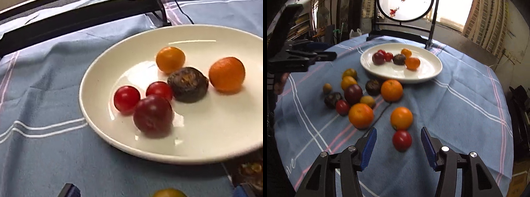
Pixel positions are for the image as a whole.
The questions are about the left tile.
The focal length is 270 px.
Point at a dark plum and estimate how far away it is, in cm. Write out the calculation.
Position in the image: (152, 115)
Edge pixels: (148, 136), (157, 95)
Span in the image = sqrt((157 - 148)^2 + (136 - 95)^2) = 42 px
Physical span: about 4.1 cm
Distance from the camera = focal length * physical span / span in the image = 270 * 4.1 / 42 = 26.4 cm
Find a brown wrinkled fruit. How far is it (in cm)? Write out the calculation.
Position in the image: (188, 83)
Edge pixels: (172, 93), (205, 77)
Span in the image = sqrt((205 - 172)^2 + (93 - 77)^2) = 37 px
Physical span: about 4.2 cm
Distance from the camera = focal length * physical span / span in the image = 270 * 4.2 / 37 = 30.6 cm
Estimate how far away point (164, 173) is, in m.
0.25
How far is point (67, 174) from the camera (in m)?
0.26
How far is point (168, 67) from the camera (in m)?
0.33
